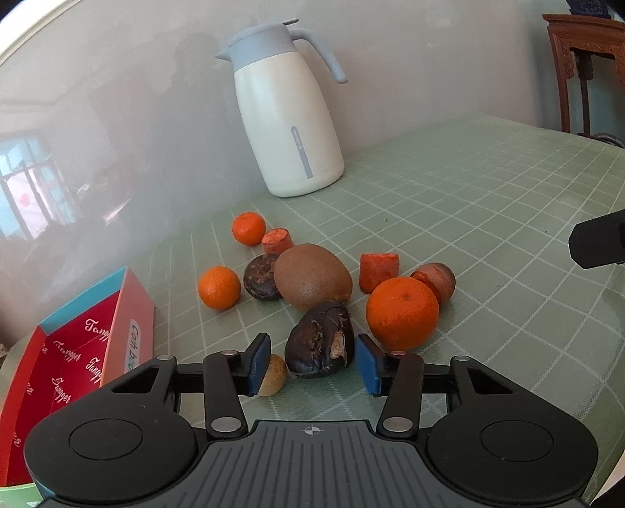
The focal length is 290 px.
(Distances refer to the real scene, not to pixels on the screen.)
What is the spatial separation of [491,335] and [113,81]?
59.5cm

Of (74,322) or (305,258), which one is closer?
(305,258)

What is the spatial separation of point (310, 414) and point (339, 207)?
0.842 feet

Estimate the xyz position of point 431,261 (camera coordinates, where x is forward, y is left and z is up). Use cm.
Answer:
(22.5, -9.7, 0.7)

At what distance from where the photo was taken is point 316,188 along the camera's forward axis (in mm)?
412

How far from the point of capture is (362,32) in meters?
0.43

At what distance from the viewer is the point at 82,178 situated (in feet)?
1.23

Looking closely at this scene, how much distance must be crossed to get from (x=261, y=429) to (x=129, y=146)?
0.51 meters

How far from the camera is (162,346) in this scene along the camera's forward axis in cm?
24.0

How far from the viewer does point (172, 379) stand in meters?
0.08

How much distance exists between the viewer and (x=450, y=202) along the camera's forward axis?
11.34 inches

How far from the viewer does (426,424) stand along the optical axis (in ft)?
0.40

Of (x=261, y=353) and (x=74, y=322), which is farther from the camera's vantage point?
(x=74, y=322)

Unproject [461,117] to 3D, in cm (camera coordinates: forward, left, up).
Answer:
(58.2, -37.0, 37.7)

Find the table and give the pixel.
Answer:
(488,203)

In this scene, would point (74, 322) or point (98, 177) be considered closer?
point (74, 322)

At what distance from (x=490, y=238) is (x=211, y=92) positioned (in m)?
0.46

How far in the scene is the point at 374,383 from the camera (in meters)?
0.10

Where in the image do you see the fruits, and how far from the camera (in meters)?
(313,281), 0.191 meters
